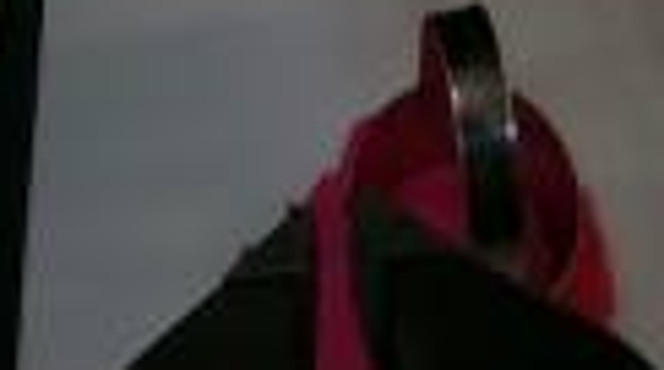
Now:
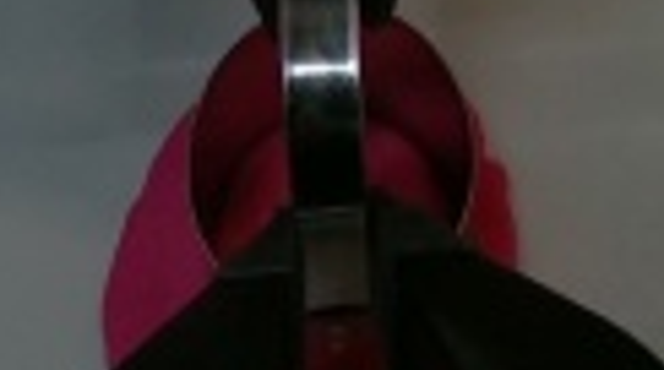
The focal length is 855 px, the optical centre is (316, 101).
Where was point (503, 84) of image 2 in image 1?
[586, 129]
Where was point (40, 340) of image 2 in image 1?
out of view
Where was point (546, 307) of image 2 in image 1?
on the gripper
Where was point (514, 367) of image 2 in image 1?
on the gripper
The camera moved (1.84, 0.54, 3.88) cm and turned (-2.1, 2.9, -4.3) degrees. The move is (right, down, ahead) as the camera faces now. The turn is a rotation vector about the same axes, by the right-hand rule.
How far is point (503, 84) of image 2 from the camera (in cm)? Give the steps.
Same point in image 1: (586, 129)
Lens distortion: small
With the camera's turn undone = (586, 129) rotated by (2.1, -2.9, 4.3) degrees = (537, 116)
Parallax in x = 537 - 503 = 34 px
Pixels from centre = 537 - 316 = 221 px
Depth = (focal length × move right - pixels from centre × move ahead) / parallax = (855 × 1.84 - 221 × 3.88) / 34 = (1573.2 - 857.48) / 34 = 715.72 / 34 = 21.1 cm
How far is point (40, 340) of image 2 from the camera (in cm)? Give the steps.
Same point in image 1: out of view, so can't triangulate
Depth by eye ≈ 18.1 cm
